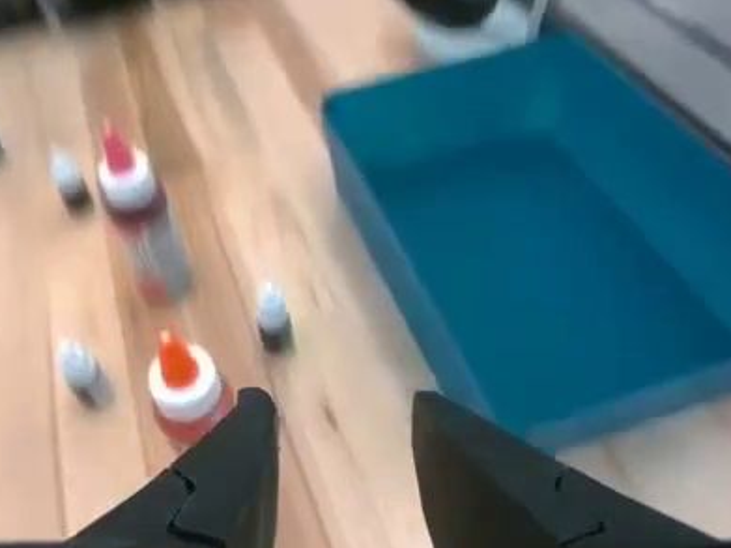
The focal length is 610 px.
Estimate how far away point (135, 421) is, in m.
0.339
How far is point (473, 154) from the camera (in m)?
0.452
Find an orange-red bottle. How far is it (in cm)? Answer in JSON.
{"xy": [184, 384], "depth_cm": 23.8}
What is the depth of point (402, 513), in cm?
29.9
